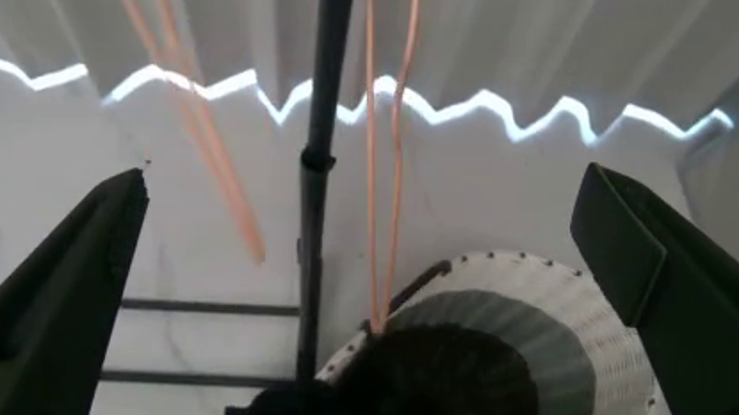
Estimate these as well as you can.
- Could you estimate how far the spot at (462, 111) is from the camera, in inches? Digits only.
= 57.5
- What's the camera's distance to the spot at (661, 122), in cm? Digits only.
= 150.8
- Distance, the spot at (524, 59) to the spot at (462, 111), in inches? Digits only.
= 8.0
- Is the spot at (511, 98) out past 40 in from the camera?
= Yes
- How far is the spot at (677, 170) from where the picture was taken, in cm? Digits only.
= 148.2
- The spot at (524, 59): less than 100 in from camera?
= Yes
